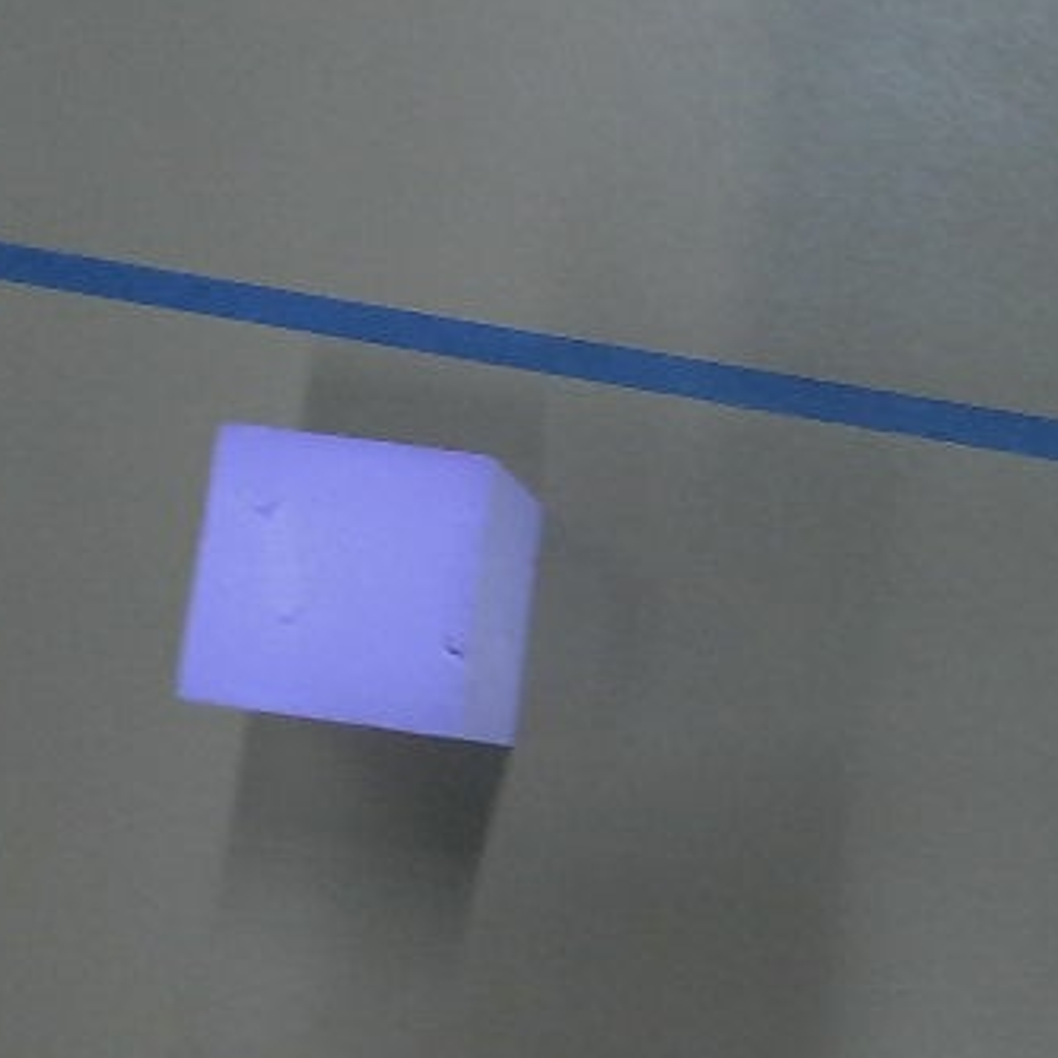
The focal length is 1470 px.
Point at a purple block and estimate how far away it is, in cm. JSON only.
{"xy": [366, 563], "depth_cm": 31.0}
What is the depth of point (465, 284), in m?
0.380
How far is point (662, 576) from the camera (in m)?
0.366
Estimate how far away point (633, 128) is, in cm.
38.2
